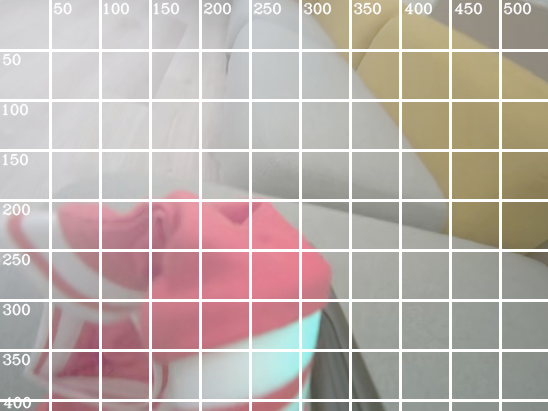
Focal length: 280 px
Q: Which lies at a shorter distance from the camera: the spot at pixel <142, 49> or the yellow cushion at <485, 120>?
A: the yellow cushion at <485, 120>
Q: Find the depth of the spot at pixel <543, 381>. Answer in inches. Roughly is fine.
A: roughly 15 inches
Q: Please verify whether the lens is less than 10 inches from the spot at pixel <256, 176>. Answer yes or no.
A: no
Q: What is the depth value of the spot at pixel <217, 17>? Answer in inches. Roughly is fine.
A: roughly 94 inches
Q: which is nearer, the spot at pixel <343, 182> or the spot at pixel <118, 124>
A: the spot at pixel <343, 182>
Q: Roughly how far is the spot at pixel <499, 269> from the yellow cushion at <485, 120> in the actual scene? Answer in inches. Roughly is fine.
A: roughly 17 inches
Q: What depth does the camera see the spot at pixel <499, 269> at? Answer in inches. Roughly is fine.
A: roughly 22 inches
